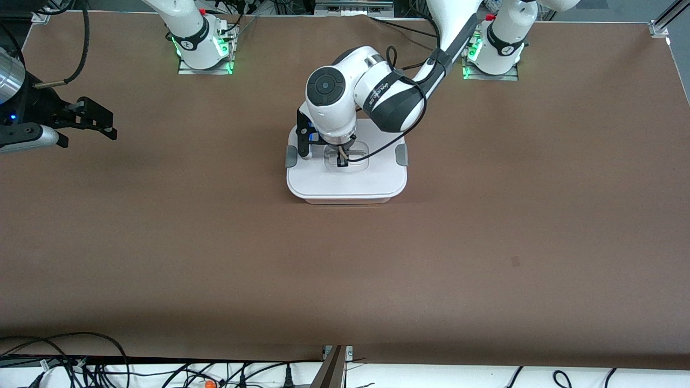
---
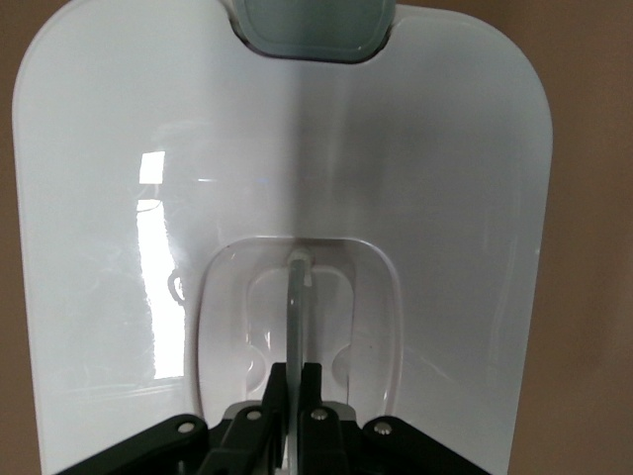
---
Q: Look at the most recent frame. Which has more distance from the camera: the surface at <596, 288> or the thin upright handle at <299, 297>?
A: the surface at <596, 288>
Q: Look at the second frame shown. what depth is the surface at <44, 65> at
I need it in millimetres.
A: 148 mm
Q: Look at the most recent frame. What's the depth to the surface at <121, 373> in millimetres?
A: 174 mm
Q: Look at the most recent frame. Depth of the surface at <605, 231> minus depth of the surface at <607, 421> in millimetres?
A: -60 mm
